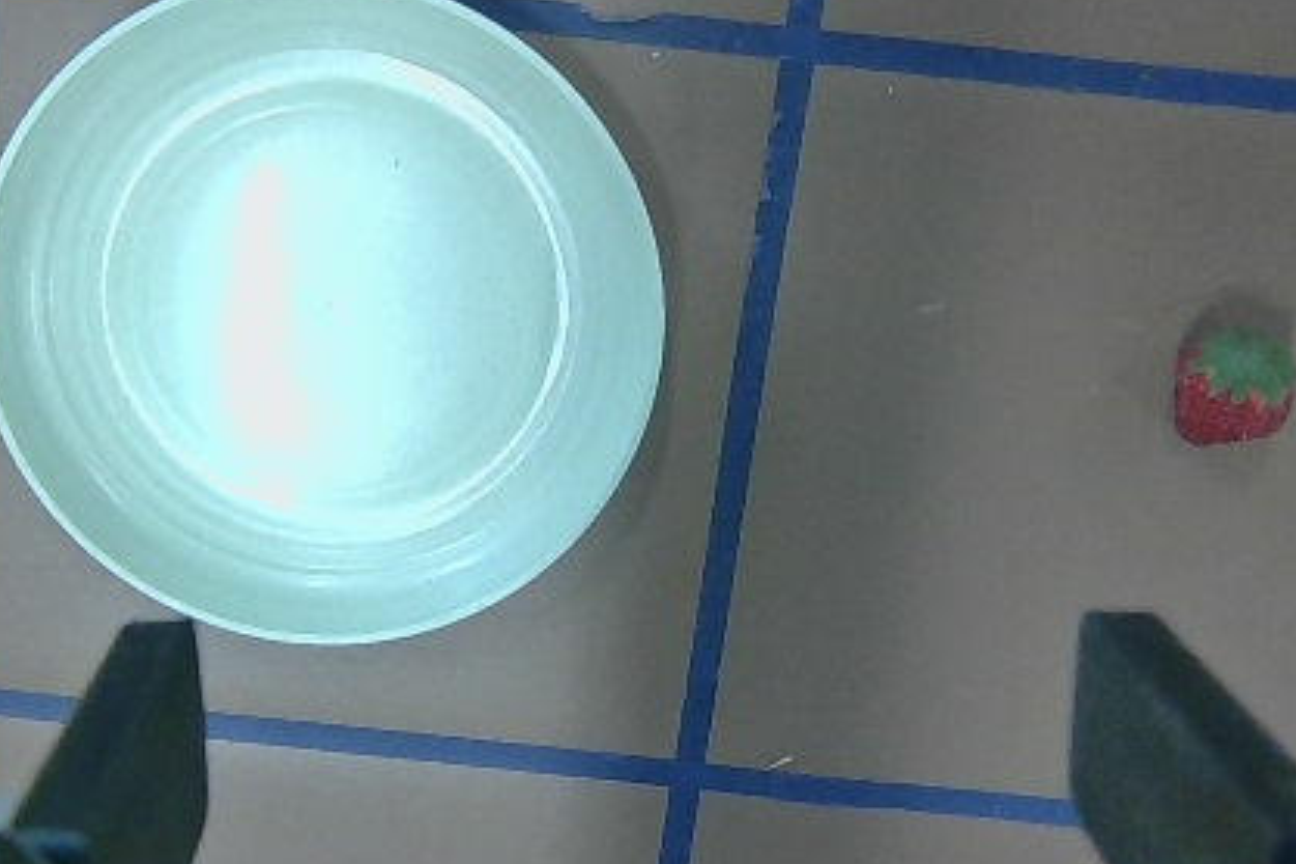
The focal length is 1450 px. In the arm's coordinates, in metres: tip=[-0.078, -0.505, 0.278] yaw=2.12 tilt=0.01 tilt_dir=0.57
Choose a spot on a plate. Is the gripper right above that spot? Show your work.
Plate: at (324, 293)
Where the gripper would land: (592, 235)
Gap right in the picture ≈ -0.079 m
Gap up in the picture ≈ -0.018 m
Picture right, in the arm's axes = (cos(yaw), sin(yaw)) = (cos(2.12), sin(2.12)) = (-0.522, 0.853)
Picture up, in the arm's axes = (-sin(yaw), cos(yaw)) = (-0.853, -0.522)
Move = gap right · picture right + gap up · picture up = -0.079 · (-0.522, 0.853) + (-0.018) · (-0.853, -0.522) = (0.057, -0.058) m
New position = tip + move = (-0.078, -0.505) + (0.057, -0.058) = (-0.021, -0.563) m
Distance to move = √(0.057² + (-0.058)²) = 0.081 m
Lined up (within 0.02 m)? 0.081 ≥ 0.02, so no
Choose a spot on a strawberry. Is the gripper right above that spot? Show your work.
Strawberry: at (1235, 377)
Where the gripper would land: (592, 235)
Gap right in the picture ≈ 0.181 m
Gap up in the picture ≈ -0.042 m
Picture right, in the arm's axes = (cos(yaw), sin(yaw)) = (cos(2.12), sin(2.12)) = (-0.522, 0.853)
Picture up, in the arm's axes = (-sin(yaw), cos(yaw)) = (-0.853, -0.522)
Move = gap right · picture right + gap up · picture up = 0.181 · (-0.522, 0.853) + (-0.042) · (-0.853, -0.522) = (-0.059, 0.176) m
New position = tip + move = (-0.078, -0.505) + (-0.059, 0.176) = (-0.137, -0.329) m
Distance to move = √((-0.059)² + 0.176²) = 0.186 m
Lined up (within 0.02 m)? 0.186 ≥ 0.02, so no
